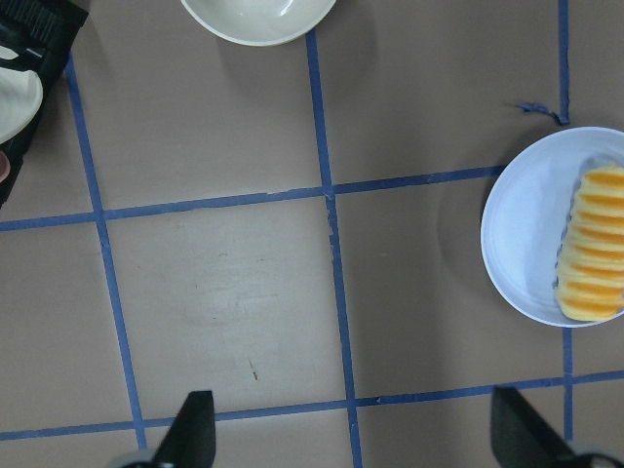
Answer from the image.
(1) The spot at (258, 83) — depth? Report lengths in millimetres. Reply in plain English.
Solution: Close to 453 millimeters.
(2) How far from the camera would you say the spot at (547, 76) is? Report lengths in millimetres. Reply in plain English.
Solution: I'd say 449 millimeters.
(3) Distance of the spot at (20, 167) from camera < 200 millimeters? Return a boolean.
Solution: False
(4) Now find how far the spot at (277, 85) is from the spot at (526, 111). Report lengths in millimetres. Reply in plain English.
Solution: Estimated: 252 millimeters.
